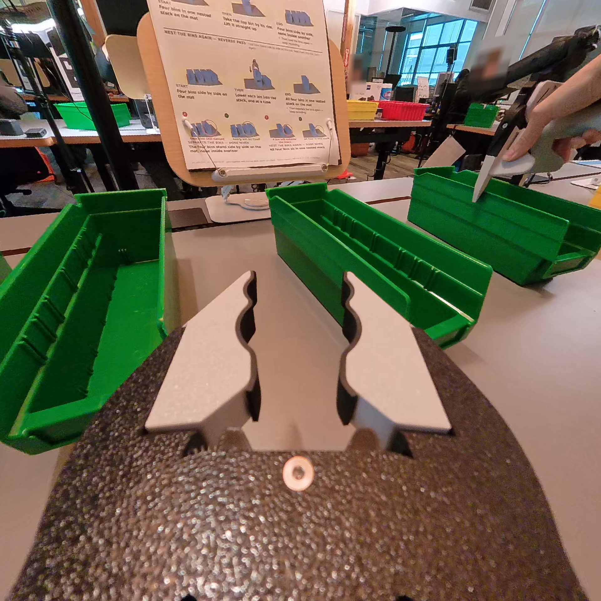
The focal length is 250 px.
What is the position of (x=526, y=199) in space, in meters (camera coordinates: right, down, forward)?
(0.375, -0.168, 0.418)

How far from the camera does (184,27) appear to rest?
0.37 m

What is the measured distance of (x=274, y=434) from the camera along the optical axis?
205mm

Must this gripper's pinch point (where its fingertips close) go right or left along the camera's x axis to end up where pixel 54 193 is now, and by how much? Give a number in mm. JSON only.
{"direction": "left", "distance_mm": 2402}

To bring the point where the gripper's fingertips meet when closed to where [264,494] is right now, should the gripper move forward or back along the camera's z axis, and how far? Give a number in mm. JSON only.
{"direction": "back", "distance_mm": 106}

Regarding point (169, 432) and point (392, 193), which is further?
point (392, 193)

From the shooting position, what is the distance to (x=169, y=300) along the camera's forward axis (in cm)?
21.2

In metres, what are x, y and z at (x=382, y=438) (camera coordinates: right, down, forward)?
(0.021, 0.036, 0.065)

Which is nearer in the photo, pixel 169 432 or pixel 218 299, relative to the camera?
pixel 169 432

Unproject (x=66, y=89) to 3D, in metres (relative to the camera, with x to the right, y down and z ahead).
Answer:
(-1.579, -1.423, 1.702)

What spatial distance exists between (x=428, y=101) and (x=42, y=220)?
605.6cm

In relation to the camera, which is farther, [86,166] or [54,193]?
[86,166]

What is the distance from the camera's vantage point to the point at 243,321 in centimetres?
9.8

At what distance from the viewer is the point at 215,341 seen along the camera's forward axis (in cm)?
8.7

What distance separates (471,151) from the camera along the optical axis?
285.6cm

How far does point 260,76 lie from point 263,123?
6.9 centimetres

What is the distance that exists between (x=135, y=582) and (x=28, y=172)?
2556 millimetres

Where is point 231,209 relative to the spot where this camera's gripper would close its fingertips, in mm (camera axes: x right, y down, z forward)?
(-153, -188, 409)

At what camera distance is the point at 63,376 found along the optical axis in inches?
7.91

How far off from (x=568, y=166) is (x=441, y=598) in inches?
66.73

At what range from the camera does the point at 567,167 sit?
1.09 metres

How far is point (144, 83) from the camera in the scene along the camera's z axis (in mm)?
1263

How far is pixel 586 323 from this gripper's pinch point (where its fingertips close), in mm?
402

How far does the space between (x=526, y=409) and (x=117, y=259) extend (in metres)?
0.52

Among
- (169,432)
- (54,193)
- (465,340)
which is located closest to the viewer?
(169,432)

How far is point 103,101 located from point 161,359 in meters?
0.83

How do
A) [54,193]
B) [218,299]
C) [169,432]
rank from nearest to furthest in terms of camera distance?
[169,432] → [218,299] → [54,193]
